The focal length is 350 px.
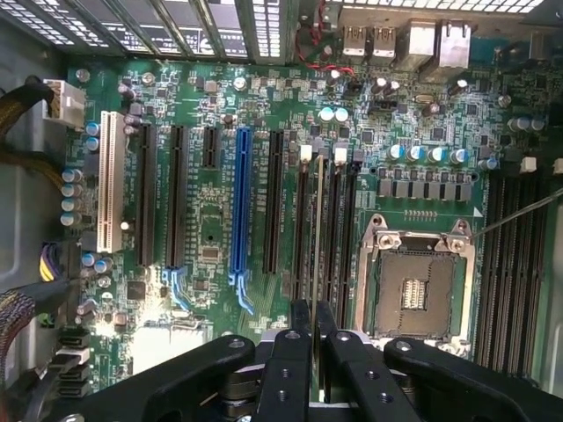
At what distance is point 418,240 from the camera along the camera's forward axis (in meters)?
0.224

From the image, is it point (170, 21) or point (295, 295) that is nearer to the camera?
point (170, 21)

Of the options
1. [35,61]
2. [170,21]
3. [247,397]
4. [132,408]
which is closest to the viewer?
[132,408]

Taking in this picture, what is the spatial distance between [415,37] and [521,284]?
16.9 cm

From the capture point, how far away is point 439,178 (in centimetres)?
22.2

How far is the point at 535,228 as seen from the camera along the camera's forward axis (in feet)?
0.724

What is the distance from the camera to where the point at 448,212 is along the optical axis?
223 mm

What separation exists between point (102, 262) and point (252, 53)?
0.157 metres

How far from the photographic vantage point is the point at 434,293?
0.738 feet

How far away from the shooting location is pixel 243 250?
0.214 m

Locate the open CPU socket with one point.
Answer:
[414, 290]

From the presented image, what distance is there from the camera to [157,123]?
21.8 centimetres

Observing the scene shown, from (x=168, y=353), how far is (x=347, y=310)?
119 millimetres

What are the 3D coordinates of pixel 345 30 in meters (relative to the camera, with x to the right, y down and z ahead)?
(0.037, -0.107, 0.199)

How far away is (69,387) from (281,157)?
19.8 centimetres

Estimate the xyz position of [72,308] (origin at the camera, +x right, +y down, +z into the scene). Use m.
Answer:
(-0.131, 0.059, 0.216)

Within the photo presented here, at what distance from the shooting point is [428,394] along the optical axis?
0.312 ft

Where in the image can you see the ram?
(318, 228)

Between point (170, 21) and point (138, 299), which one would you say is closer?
point (170, 21)
